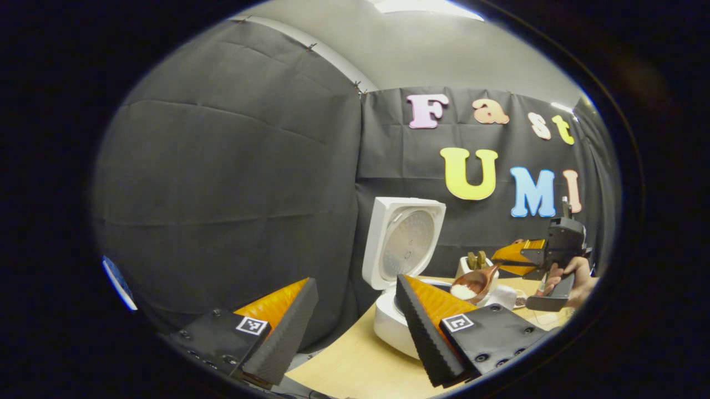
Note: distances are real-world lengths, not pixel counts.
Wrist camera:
distance from the point at x=351, y=166 to the point at x=436, y=88 is roughly 38.5 in
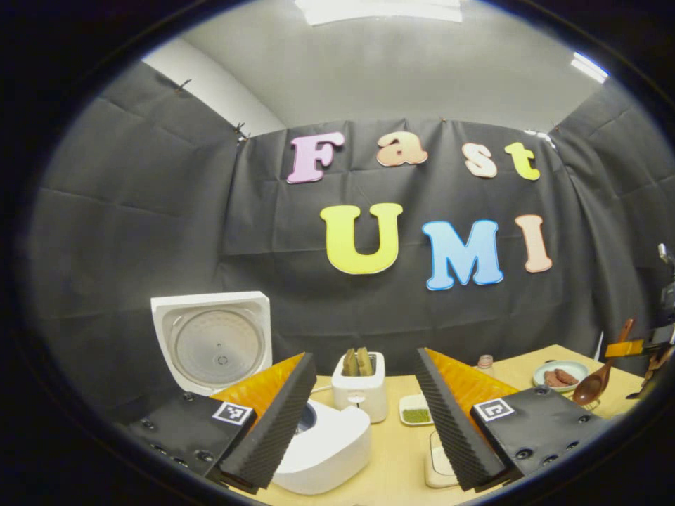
distance from the point at x=524, y=386 to the point at x=402, y=217 is roughly 34.3 in
